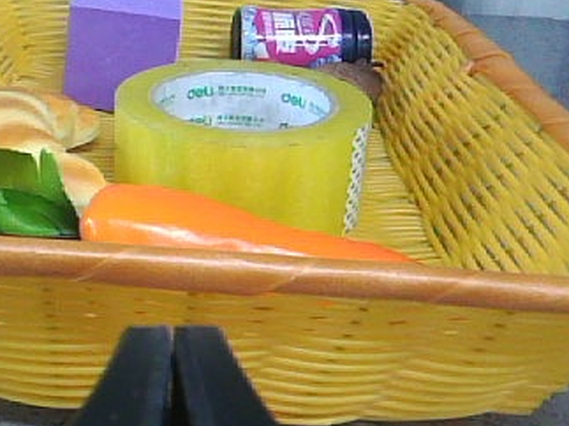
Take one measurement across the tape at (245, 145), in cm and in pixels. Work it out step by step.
Physical size ≈ 10.2 cm
Edges: (114, 124), (365, 158)
Size in the image = sqrt((365 - 114)^2 + (158 - 124)^2) = 253 px
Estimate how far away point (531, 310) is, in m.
0.209
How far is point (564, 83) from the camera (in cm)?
59.6
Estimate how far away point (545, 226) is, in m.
0.297
